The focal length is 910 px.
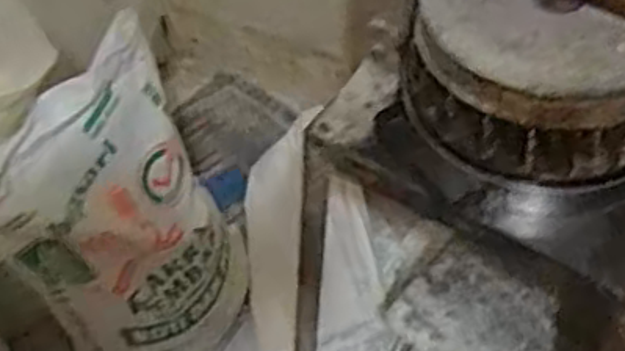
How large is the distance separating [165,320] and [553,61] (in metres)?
0.829

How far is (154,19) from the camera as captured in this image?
208.1 cm

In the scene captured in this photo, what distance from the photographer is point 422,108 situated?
3.303 feet

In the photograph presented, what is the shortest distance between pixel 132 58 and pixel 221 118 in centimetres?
78.1

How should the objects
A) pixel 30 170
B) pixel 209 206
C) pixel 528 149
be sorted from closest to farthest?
1. pixel 528 149
2. pixel 30 170
3. pixel 209 206

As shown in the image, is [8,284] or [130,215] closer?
[130,215]

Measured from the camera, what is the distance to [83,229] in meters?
1.279

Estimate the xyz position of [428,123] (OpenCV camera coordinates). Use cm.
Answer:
(13.0, -5.9, 101.5)

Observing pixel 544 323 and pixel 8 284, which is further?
pixel 8 284

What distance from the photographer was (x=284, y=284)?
5.959 feet

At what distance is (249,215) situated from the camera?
190.0cm

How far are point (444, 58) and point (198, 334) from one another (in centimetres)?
80.1

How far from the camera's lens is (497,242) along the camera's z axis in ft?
3.387

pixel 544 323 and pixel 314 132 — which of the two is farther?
pixel 544 323

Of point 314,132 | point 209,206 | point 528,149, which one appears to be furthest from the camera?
point 209,206

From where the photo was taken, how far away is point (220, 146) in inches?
76.65

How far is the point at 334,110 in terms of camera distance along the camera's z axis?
44.34 inches

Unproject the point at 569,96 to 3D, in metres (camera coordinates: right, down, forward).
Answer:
(0.247, -0.076, 0.869)

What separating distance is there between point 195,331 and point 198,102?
69.8cm

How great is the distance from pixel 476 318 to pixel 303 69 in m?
0.933

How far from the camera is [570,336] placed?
1.293m

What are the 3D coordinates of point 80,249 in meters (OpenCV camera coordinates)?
(-0.323, 0.104, 1.271)

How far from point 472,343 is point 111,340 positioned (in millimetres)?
575
